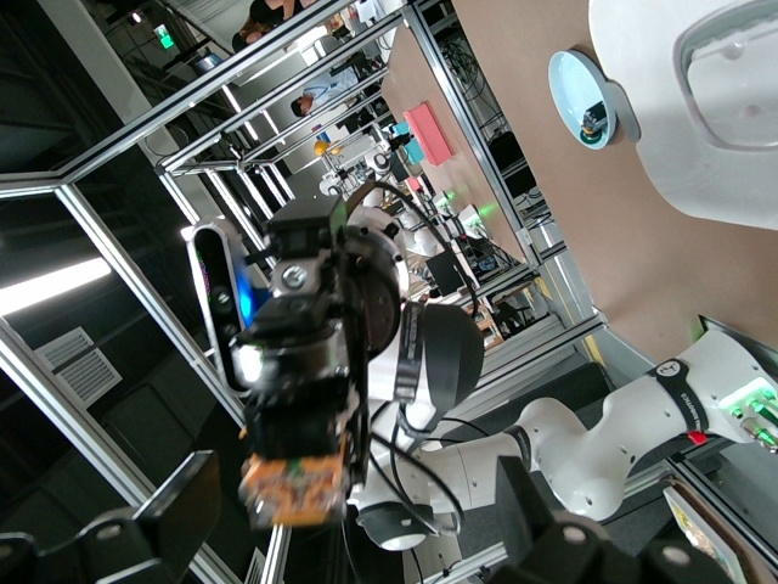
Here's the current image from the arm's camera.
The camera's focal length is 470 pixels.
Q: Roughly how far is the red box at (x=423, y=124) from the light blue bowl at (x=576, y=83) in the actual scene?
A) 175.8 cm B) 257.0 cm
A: A)
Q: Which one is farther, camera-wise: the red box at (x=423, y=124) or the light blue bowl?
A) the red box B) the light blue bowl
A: A)
